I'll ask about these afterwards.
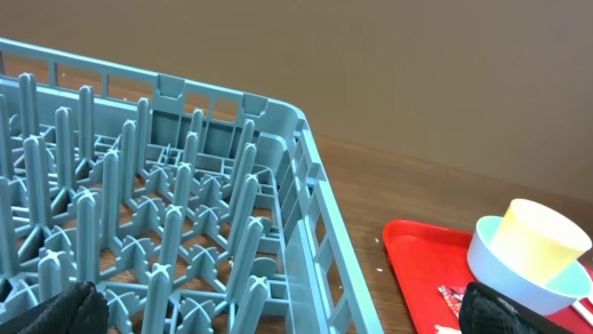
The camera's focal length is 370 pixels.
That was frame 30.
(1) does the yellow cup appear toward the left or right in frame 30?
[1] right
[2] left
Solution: 1
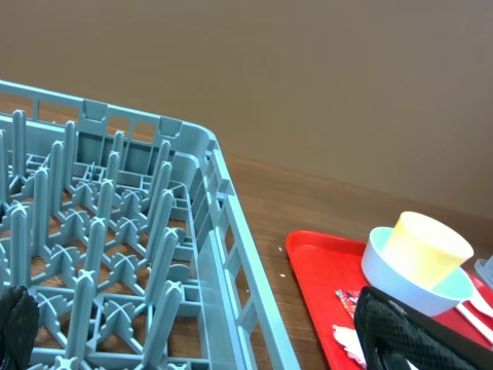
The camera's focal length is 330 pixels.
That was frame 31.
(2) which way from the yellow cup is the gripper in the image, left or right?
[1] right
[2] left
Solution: 2
